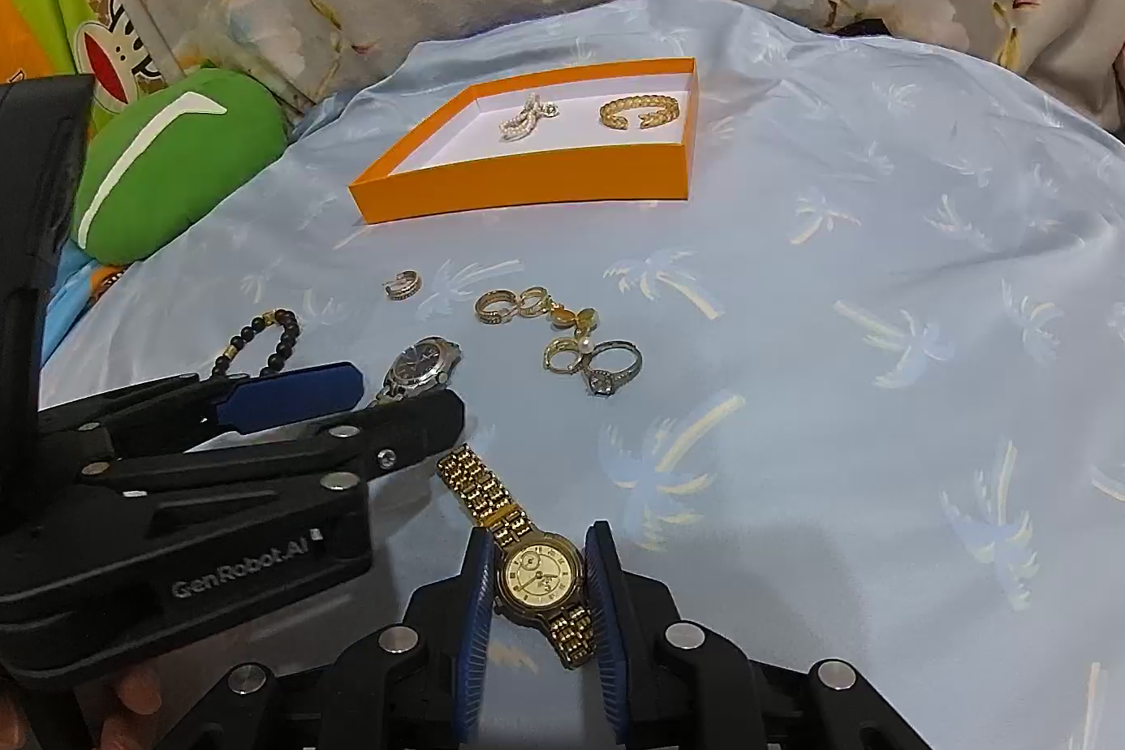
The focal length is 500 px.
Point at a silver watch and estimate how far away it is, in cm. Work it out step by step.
Pixel: (423, 367)
Opposite edges: (385, 379), (461, 352)
Apparent span = √((461 − 385)² + (379 − 352)²) = 81 px
Real span ≈ 3.2 cm
Distance = focal length × real span ÷ apparent span = 500 × 3.2 ÷ 81 = 19.8 cm
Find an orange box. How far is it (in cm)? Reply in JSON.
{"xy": [580, 154], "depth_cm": 22.6}
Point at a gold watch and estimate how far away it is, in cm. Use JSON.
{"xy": [540, 583], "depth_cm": 11.8}
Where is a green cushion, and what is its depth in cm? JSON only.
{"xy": [197, 140], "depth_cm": 46.8}
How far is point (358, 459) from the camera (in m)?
0.110
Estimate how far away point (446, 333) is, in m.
0.203
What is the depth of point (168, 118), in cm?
44.9
